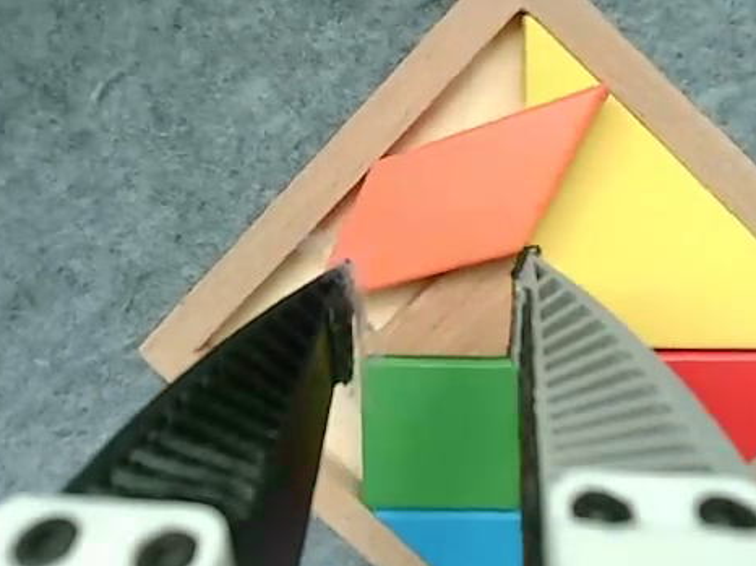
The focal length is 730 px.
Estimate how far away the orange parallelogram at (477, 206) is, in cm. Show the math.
Actual size ~ 2.6 cm
Endpoints: (453, 135), (495, 258)
Size in pixels = sqrt((495 - 453)**2 + (258 - 135)**2) = 130 px
Depth = focal length * actual size / size in pixels = 730 * 2.6 / 130 = 14.6 cm
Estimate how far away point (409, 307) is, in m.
0.155
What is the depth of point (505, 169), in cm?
14.1
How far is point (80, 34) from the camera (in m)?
0.161
